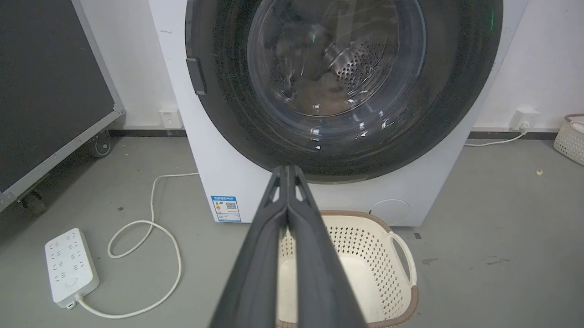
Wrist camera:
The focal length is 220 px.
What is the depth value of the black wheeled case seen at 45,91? 71.3 centimeters
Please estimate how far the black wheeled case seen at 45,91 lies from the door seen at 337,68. 97.7 centimeters
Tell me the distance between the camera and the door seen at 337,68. 43.1 centimeters
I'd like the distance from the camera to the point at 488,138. 106.4 centimeters
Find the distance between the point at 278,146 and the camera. 46.4 centimeters
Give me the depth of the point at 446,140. 47.1 centimeters
